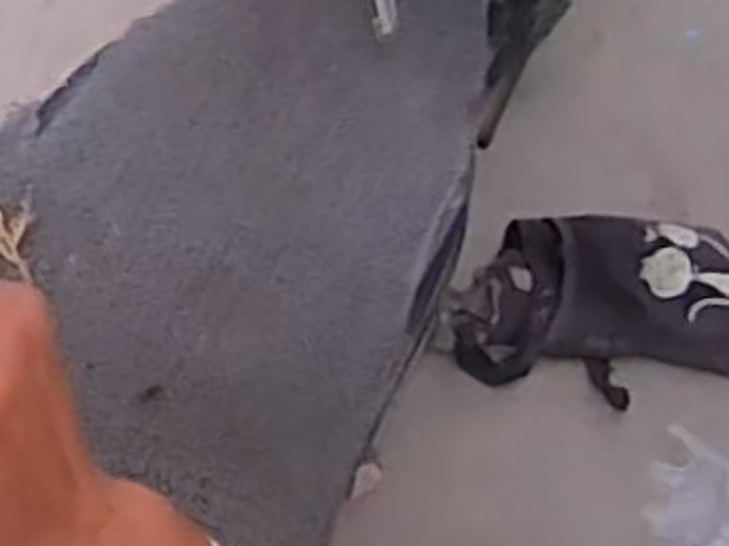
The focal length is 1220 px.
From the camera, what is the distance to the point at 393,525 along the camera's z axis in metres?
1.072

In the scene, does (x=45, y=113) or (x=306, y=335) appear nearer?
(x=306, y=335)

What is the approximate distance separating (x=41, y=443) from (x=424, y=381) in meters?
0.814

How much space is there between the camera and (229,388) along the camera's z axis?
0.677 m

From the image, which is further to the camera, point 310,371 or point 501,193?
point 501,193

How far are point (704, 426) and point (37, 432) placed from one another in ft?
2.921

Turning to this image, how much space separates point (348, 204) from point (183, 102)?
0.132 m

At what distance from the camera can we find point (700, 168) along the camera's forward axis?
1369 millimetres

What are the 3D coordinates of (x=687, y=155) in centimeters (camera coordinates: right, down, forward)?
(36.2, -13.1, 137.4)

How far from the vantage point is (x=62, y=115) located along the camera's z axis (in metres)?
0.787

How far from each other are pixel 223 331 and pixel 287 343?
37mm

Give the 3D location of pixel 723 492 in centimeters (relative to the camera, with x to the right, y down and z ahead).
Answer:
(32.4, 19.8, 108.8)

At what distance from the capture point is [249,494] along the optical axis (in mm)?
638

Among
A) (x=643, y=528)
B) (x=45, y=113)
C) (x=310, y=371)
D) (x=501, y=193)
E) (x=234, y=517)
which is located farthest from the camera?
(x=501, y=193)

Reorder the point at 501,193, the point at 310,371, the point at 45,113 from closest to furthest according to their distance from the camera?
1. the point at 310,371
2. the point at 45,113
3. the point at 501,193

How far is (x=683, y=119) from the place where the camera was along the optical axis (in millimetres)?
1377

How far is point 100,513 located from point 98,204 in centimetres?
39.4

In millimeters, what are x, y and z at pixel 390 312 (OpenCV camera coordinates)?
(16, 24, 727)

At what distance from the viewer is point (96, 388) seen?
2.166 ft

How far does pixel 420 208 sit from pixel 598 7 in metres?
0.715

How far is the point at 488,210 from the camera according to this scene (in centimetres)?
132.2

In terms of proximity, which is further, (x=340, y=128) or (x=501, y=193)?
(x=501, y=193)

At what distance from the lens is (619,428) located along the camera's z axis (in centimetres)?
113.5
